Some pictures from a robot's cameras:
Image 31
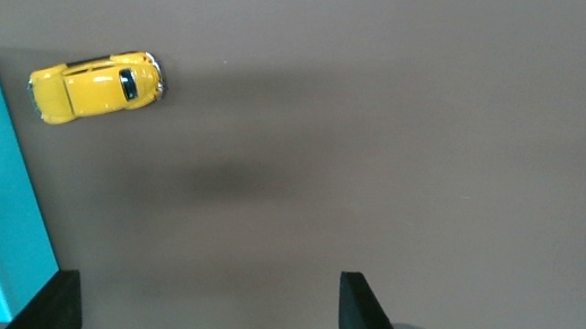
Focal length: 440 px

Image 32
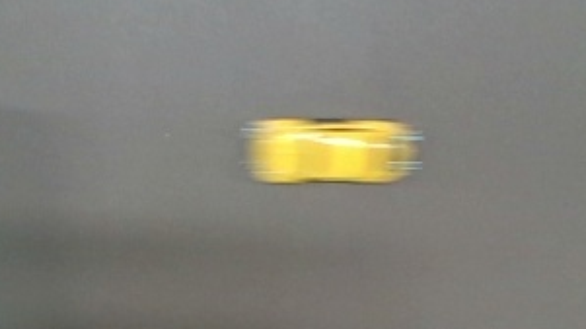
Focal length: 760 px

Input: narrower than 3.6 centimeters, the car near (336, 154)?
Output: No
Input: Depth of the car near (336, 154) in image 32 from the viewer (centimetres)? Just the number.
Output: 56.1
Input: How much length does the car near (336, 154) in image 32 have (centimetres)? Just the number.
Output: 13.0
